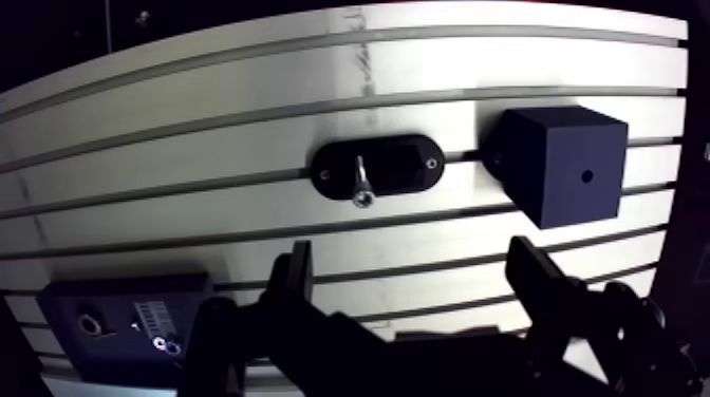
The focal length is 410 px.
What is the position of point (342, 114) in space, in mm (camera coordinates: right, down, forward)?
(2, -66, 302)

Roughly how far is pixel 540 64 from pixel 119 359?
51.9 cm

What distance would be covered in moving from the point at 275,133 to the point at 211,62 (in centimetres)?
7.6

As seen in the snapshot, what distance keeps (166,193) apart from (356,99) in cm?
18.0

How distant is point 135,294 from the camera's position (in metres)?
0.34

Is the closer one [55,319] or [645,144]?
[645,144]

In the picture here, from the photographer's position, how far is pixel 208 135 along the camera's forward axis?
0.31m

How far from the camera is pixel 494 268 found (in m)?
0.36

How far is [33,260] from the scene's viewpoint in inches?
13.80

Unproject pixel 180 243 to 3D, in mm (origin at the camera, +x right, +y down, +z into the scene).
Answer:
(-145, 37, 348)

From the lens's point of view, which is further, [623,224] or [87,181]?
[623,224]

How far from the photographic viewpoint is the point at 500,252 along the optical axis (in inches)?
13.81

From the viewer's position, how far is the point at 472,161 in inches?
12.55

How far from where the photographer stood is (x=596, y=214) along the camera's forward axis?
10.23 inches

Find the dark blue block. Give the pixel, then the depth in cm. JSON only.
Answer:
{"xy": [560, 164], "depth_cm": 24.5}

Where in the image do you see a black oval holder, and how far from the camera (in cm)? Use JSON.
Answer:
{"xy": [377, 169], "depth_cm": 30.3}

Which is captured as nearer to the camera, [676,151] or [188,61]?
[188,61]

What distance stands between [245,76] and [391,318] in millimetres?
255

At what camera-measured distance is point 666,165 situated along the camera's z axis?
1.045 ft
